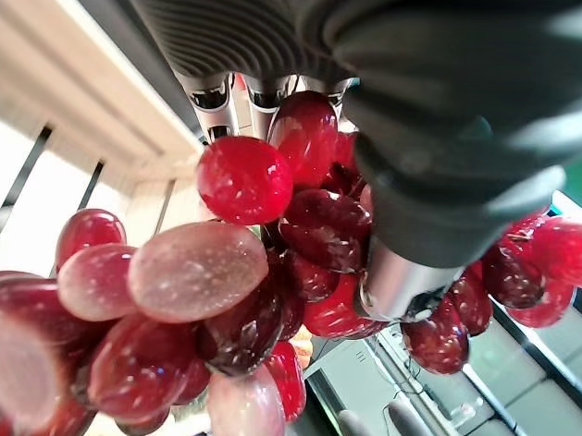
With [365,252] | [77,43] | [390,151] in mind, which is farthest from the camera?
[77,43]

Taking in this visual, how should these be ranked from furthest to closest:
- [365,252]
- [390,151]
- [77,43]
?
1. [77,43]
2. [365,252]
3. [390,151]

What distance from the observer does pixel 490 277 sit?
10.2 centimetres

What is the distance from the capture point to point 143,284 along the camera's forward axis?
0.251ft

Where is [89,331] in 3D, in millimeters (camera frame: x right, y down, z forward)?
(-60, 34, 86)

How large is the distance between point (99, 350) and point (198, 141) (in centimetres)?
36.6

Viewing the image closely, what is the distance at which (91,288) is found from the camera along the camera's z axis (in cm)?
8.2

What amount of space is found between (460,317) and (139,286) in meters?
0.10

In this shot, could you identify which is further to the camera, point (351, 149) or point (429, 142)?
point (351, 149)

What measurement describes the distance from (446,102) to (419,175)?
1.3 centimetres

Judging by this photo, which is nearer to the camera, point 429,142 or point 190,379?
point 429,142

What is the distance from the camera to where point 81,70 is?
300mm

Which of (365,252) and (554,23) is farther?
(365,252)

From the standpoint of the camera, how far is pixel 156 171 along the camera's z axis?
0.45 metres

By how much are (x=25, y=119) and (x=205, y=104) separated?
33.5 cm

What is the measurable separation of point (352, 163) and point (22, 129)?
0.38 m

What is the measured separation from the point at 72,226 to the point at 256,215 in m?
0.07

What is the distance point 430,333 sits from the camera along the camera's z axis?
9.4 centimetres

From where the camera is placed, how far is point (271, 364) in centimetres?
9.4

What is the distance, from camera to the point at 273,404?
0.09 meters

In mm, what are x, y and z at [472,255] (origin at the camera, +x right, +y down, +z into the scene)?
(42, 9, 66)

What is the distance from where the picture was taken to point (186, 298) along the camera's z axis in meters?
0.08

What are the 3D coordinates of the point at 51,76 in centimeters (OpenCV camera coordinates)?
(-25.0, -14.8, 31.5)
